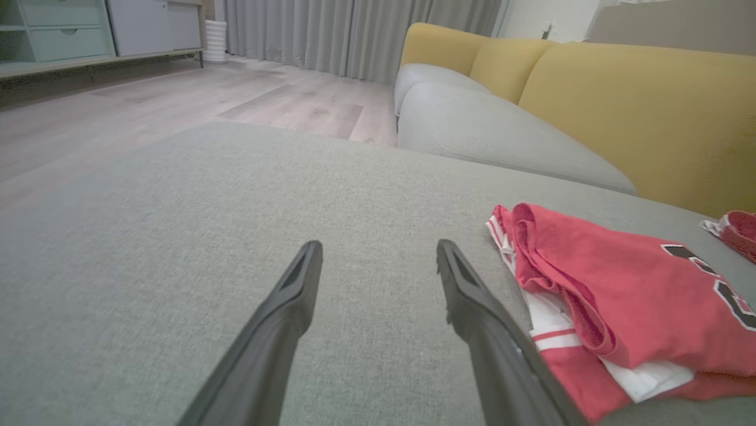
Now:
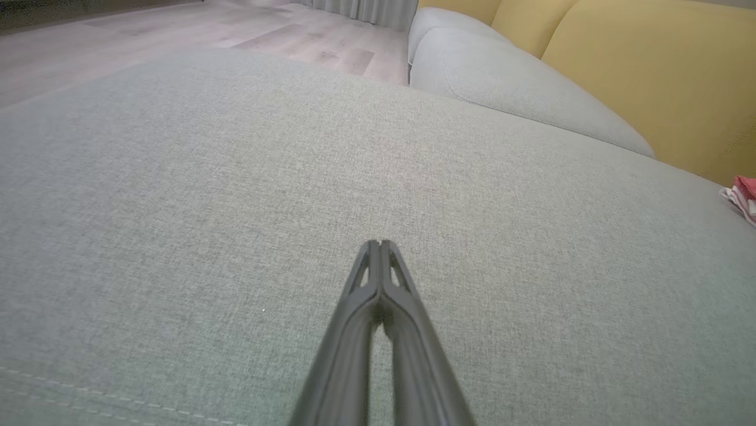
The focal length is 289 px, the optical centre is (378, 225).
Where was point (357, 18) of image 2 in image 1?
[345, 75]
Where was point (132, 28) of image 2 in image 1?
[136, 97]
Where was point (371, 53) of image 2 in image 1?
[360, 107]
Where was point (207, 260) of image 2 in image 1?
[220, 345]
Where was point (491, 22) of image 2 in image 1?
[469, 72]
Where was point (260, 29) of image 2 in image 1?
[257, 91]
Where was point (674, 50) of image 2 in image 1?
[639, 91]
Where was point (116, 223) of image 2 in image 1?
[136, 314]
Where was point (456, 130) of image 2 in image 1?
[443, 191]
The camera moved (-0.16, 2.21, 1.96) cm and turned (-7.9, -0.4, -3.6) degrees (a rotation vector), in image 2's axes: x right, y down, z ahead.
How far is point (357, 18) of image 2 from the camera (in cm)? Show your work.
In image 1: (345, 75)
Lens distortion: small
With the camera's turn undone = (345, 75) rotated by (7.9, 0.4, 3.6) degrees = (356, 18)
Disparity in x = 356 - 357 = -1 px, too small to triangulate
Depth by eye ≈ 322.3 cm
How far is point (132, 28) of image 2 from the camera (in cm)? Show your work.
In image 1: (136, 97)
Lens distortion: too large to triangulate
Depth by eye ≈ 145.2 cm
